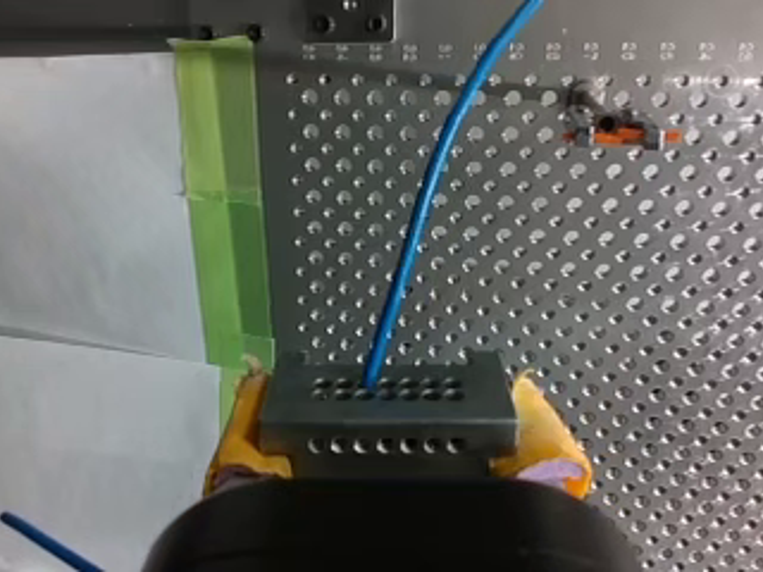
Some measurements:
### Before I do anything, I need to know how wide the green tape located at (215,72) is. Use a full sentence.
The green tape located at (215,72) is roughly 4.7 cm across.

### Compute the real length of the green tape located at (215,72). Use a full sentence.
Measured along its longest side, the green tape located at (215,72) is about 22.0 cm.

